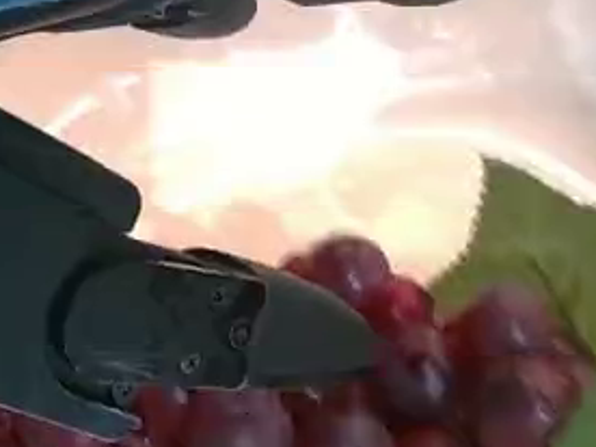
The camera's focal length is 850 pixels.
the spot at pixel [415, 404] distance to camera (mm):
162
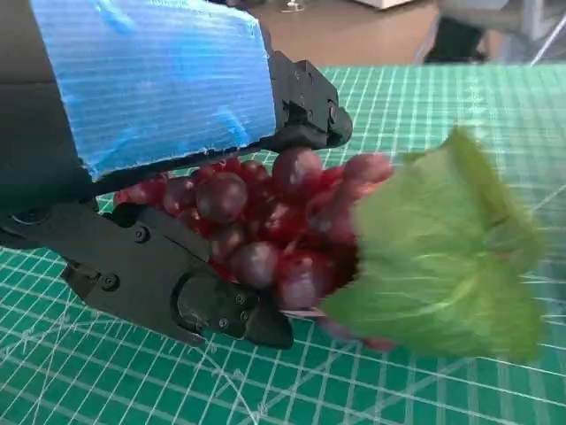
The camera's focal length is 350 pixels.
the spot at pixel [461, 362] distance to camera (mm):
121
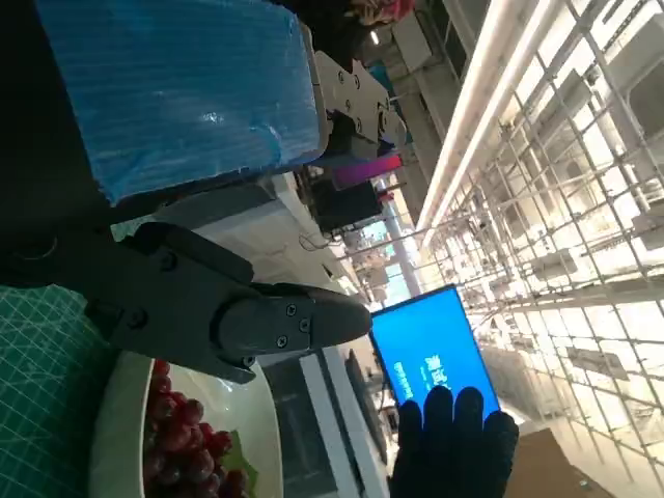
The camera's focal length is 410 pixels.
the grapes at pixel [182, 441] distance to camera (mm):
282
